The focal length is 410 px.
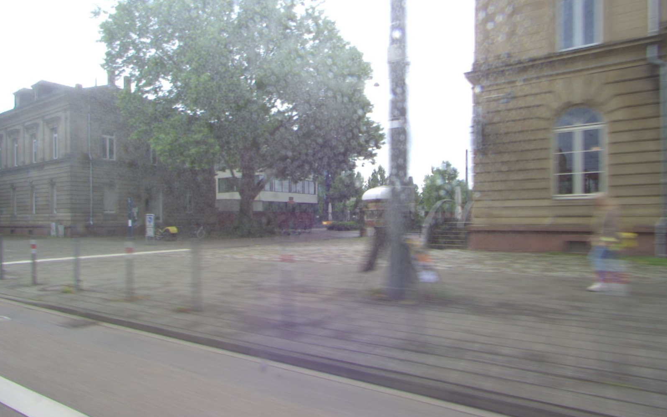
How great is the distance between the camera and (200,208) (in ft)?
124

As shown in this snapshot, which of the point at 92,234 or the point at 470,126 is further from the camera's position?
the point at 92,234

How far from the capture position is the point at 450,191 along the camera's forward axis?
1983 inches

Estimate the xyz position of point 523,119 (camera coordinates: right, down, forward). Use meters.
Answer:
(6.09, -2.73, 13.37)

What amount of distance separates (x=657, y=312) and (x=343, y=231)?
36.6 m

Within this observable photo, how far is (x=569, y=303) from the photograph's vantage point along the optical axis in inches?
257

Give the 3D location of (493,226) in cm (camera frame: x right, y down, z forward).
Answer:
(532, 58, 1380)

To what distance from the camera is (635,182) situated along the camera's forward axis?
11777mm

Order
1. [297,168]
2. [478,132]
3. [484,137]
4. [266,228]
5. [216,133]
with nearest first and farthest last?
[478,132]
[484,137]
[216,133]
[266,228]
[297,168]

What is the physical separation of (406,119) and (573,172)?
11.7m

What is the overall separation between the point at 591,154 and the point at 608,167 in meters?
3.56

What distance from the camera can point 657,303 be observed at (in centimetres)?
640

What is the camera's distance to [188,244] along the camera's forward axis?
79.0 ft

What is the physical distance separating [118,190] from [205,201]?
27.5 feet

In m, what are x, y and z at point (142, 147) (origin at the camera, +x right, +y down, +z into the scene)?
(-15.47, -4.72, 33.10)

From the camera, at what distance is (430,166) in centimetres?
5097

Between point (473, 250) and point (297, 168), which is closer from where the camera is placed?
point (473, 250)

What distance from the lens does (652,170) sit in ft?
38.0

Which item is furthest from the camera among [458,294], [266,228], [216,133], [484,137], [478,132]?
[266,228]

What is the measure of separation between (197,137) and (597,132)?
66.8 feet

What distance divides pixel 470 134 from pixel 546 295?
810 centimetres

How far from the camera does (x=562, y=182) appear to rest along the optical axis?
13.1 metres
